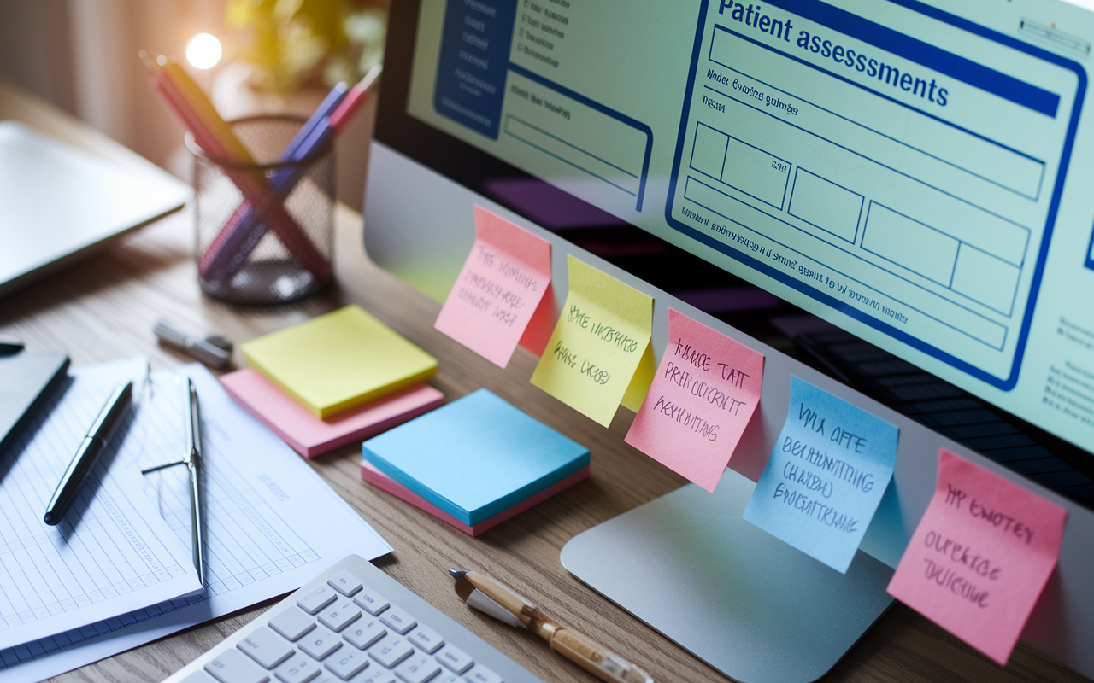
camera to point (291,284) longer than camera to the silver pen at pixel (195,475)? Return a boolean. True
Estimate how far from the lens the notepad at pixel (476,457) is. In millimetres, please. Depth: 581 millimetres.
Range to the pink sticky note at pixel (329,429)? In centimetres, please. Roughly 60.5 centimetres from the viewpoint.
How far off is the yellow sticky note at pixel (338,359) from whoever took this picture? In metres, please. Maybe 0.645 metres.
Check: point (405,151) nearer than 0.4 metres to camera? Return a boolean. False
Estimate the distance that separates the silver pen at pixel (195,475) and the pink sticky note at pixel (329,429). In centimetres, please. Looks like 6.9 centimetres.
